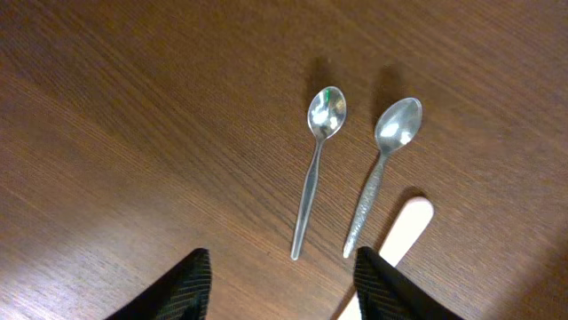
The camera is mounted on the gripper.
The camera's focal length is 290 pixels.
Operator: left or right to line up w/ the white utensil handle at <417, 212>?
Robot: right
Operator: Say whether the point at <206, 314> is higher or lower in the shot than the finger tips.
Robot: lower
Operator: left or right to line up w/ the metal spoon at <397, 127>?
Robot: right
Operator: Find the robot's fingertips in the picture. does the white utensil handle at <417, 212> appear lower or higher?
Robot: higher
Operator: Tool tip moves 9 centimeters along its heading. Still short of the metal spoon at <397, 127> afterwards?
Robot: yes
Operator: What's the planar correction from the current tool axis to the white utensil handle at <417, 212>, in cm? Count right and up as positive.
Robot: [10.2, -6.1]
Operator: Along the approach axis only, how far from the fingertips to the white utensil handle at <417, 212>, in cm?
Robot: 11.0
